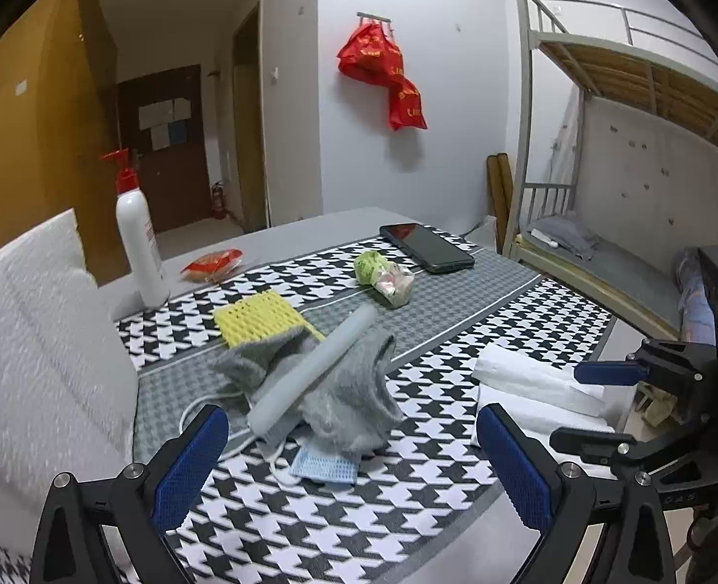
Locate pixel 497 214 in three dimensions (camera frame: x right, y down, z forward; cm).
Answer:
(105.2, -60.9, 207.6)

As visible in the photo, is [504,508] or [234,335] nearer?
[504,508]

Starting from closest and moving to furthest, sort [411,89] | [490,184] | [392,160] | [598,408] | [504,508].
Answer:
[504,508]
[598,408]
[411,89]
[392,160]
[490,184]

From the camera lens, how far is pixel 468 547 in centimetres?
10.9

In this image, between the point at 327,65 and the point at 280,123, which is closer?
the point at 327,65

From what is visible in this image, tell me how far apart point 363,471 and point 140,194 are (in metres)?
0.356

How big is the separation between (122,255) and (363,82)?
2305 mm

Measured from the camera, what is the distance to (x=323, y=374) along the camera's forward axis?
0.564ft

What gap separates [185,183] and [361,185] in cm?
276.7

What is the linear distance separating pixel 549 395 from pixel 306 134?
1487mm

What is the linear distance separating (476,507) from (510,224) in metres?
1.399

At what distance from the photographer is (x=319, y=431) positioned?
0.150m

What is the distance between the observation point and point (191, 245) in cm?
262.5

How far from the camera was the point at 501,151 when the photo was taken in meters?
1.991

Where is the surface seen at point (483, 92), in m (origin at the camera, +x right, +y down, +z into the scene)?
(0.870, -1.415, 1.636)

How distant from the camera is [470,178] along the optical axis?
75.51 inches

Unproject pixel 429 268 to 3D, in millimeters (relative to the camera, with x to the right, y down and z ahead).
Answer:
(89, -31, 375)

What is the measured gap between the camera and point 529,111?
3.196ft

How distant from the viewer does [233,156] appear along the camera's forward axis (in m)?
2.564

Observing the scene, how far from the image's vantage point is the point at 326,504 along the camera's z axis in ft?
0.450

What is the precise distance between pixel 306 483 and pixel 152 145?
389.0 cm

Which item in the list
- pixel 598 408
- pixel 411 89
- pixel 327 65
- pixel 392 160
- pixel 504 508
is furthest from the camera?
pixel 392 160

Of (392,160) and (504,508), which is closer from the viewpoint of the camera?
(504,508)
